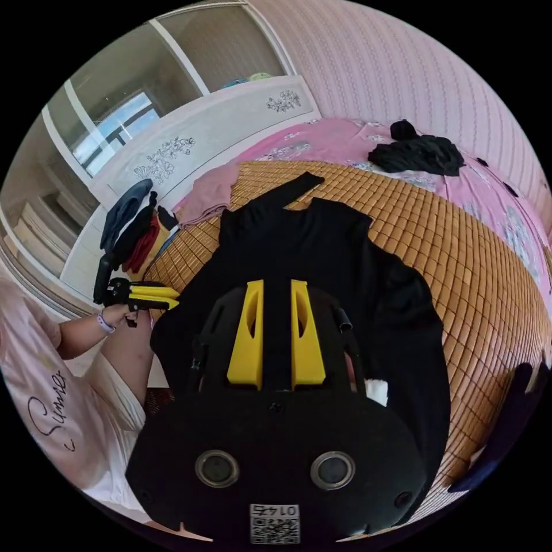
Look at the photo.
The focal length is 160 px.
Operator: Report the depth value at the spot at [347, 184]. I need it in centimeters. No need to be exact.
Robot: I'd say 43 cm.
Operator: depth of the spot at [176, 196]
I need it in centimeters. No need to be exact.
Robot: It's about 80 cm away.
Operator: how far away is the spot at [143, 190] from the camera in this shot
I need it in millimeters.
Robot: Roughly 449 mm from the viewpoint.
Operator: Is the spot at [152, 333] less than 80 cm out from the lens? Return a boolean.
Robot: true
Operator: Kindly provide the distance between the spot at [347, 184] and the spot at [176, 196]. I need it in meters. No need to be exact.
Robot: My estimate is 0.93 m.
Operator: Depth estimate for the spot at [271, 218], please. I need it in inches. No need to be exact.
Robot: 16 in from the camera.
